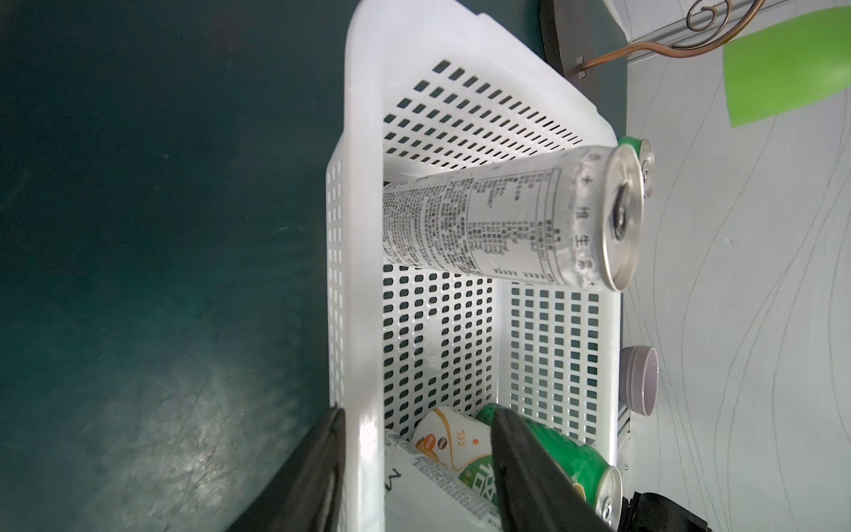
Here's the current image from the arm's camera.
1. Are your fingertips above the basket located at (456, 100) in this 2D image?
No.
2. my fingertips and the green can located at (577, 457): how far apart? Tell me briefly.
Approximately 7.1 inches.
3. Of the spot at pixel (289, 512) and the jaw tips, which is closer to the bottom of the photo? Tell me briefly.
The spot at pixel (289, 512) is nearer the bottom of the photo than the jaw tips.
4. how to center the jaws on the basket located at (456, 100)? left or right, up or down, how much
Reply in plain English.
0.7 inches right and 3.4 inches up to line up with the basket.
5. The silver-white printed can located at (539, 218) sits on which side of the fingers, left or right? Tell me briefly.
Right, I think.
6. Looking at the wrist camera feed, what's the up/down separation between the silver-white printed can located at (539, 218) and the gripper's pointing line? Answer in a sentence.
Go 2.0 inches up.
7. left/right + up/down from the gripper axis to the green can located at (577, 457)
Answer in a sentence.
The sideways and vertical offset from the gripper's axis to the green can located at (577, 457) is 4.4 inches right and 5.0 inches down.
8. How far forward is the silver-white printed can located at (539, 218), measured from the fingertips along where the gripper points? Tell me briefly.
Approx. 1.7 inches.
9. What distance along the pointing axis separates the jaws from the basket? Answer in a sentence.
That'd be 4.0 inches.
